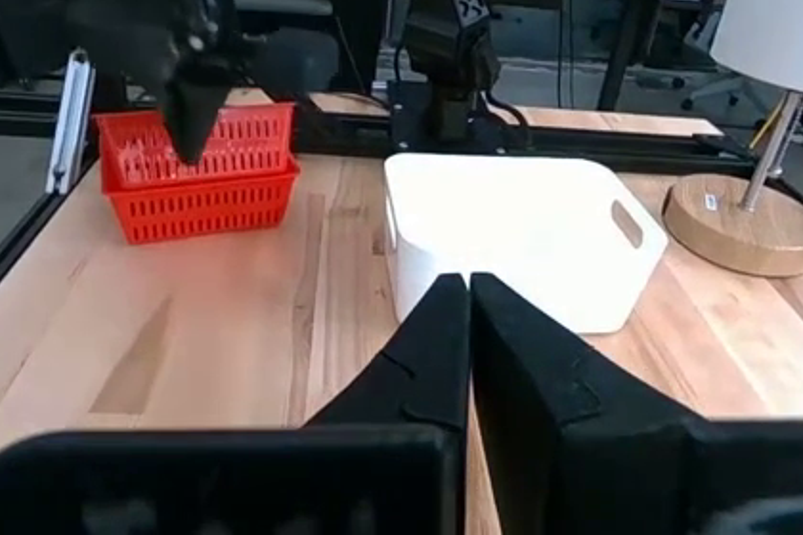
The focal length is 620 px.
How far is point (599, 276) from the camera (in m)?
0.44
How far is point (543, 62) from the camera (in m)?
3.55
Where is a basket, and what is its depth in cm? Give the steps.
Location: (195, 201)
Endpoints: (103, 181), (298, 166)
Apparent span = sqrt((298 - 103)**2 + (181 - 166)**2) = 196 px
Physical span ~ 15.8 cm
Distance from the camera = focal length * physical span / apparent span = 620 * 15.8 / 196 = 50.0 cm
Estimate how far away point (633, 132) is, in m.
0.81
